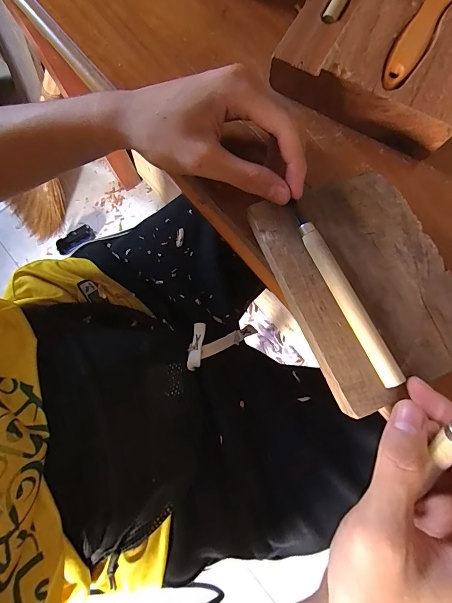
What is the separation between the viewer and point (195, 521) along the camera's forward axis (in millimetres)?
364

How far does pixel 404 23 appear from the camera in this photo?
0.24 meters

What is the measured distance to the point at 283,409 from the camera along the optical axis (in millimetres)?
390

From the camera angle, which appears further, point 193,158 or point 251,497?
point 251,497

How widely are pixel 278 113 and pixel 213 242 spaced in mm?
218

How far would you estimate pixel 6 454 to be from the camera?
0.25m

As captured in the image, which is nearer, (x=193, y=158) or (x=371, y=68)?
(x=193, y=158)

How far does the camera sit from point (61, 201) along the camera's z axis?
95.5cm

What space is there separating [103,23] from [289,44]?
0.597 feet

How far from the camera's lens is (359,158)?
27.4 centimetres

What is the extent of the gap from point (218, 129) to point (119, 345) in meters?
0.22

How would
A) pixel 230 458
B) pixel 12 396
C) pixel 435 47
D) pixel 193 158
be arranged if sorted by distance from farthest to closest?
pixel 230 458
pixel 12 396
pixel 435 47
pixel 193 158

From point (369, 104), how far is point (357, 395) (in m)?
0.20

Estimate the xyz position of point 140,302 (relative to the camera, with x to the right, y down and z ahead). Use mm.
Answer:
(-99, -3, 391)

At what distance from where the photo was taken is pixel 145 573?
1.205 feet

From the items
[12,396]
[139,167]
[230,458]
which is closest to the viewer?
[12,396]

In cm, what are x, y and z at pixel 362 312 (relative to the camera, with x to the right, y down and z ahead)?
(8.0, 0.4, 21.2)

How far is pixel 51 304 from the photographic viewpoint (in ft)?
1.23

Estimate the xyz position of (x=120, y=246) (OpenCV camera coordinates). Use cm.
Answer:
(-13.1, -7.3, 41.5)

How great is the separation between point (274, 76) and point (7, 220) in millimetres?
982

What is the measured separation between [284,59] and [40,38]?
0.45 metres

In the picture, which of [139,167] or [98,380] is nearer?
[98,380]

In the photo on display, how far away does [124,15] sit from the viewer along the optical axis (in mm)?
283
